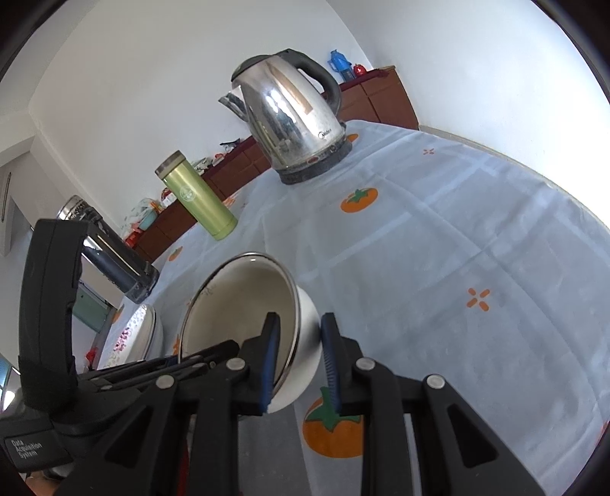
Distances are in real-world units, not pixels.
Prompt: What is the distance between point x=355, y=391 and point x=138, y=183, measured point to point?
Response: 2.924 m.

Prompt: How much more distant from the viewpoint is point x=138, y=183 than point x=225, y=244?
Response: 1.725 m.

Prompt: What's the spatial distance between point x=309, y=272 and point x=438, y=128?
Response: 2.150 m.

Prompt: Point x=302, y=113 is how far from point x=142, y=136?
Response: 2.486 m.

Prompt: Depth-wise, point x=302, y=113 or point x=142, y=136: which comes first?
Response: Point x=302, y=113.

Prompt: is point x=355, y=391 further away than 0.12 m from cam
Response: No.

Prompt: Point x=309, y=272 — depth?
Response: 0.229 m.

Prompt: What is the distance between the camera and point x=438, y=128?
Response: 1.540 m.

